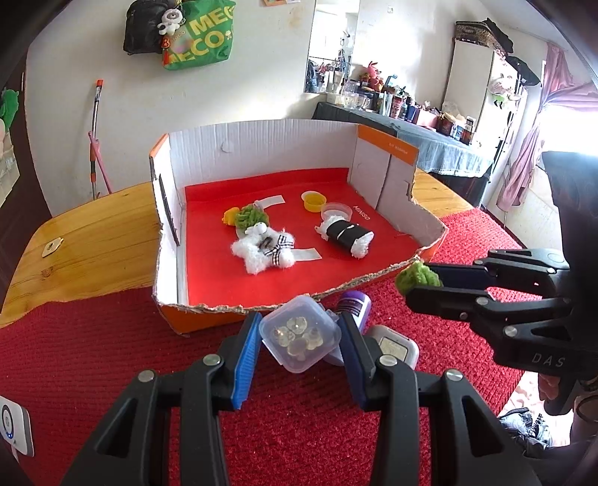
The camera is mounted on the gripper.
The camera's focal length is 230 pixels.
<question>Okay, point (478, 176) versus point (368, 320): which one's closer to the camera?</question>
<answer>Point (368, 320)</answer>
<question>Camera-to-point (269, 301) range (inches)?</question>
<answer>7.3 inches</answer>
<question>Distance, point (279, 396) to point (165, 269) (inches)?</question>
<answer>5.2 inches</answer>
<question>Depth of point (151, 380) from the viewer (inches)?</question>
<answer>2.4 inches</answer>
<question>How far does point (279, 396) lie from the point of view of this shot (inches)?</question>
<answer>5.4 inches</answer>
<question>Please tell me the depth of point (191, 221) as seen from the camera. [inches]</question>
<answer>10.4 inches</answer>
